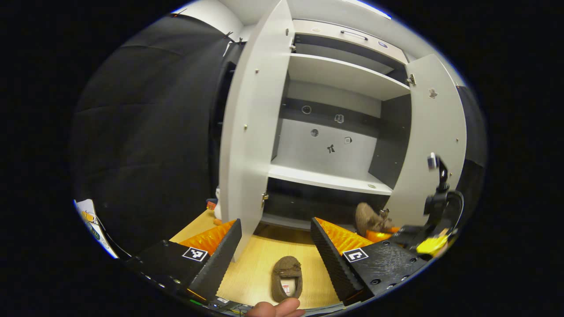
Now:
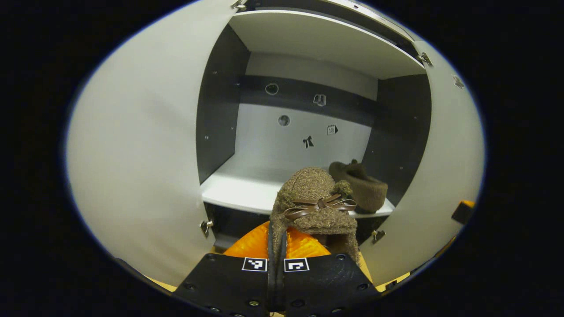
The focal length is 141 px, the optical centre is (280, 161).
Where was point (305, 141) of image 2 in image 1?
[328, 148]
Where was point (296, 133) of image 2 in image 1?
[322, 142]
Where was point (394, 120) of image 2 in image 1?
[390, 130]
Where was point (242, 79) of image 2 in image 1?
[286, 101]
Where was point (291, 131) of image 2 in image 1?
[319, 141]
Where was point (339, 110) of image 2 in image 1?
[352, 125]
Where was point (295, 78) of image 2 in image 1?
[323, 103]
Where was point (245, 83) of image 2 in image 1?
[288, 104]
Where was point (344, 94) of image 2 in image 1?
[355, 114]
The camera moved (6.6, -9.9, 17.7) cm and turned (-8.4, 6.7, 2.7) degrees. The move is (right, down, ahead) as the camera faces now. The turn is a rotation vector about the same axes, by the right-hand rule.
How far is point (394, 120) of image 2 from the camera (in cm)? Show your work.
Match in image 1: (390, 130)
Lens distortion: too large to triangulate
Depth ~ 31.7 cm
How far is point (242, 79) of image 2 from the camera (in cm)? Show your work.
Match in image 1: (286, 101)
Lens distortion: too large to triangulate
Depth ~ 36.0 cm
